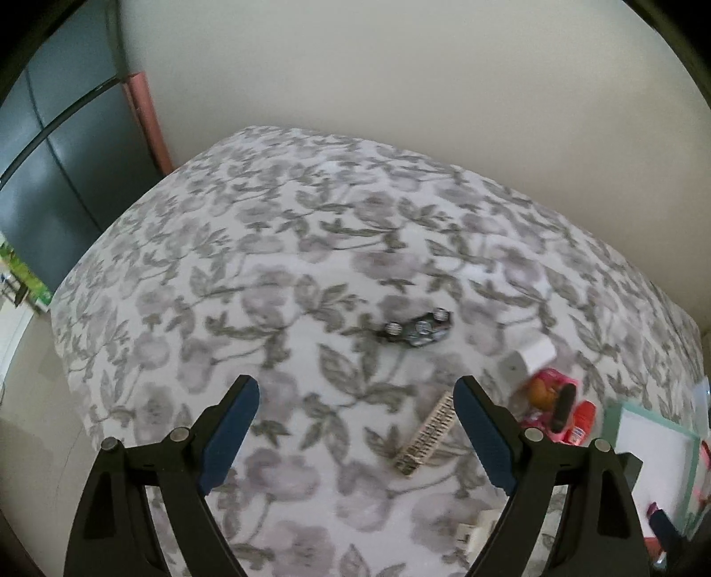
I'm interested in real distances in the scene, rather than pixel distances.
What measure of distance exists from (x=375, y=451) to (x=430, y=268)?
197 mm

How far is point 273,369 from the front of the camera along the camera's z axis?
0.800ft

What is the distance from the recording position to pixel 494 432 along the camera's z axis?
7.2 centimetres

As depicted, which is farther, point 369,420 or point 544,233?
point 544,233

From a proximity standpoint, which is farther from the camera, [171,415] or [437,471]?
[171,415]

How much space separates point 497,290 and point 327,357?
201 millimetres

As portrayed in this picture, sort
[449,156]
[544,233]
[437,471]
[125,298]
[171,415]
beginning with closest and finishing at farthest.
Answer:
[437,471], [171,415], [125,298], [544,233], [449,156]

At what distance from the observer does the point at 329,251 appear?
12.26 inches

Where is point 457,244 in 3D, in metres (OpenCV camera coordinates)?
(0.128, -0.076, 0.319)

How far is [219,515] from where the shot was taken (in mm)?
166

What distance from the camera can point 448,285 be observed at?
0.288 meters

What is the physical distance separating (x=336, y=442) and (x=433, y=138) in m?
0.517

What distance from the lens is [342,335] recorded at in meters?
0.260

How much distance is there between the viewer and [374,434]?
0.691 ft

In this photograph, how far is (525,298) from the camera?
273 mm

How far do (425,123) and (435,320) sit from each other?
1.348 feet

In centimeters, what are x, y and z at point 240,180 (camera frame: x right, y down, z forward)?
(-20.8, -22.8, 43.0)

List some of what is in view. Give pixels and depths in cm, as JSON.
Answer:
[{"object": "tan comb", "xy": [429, 437], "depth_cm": 19.4}, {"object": "dark ornament", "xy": [418, 329], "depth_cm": 23.0}]
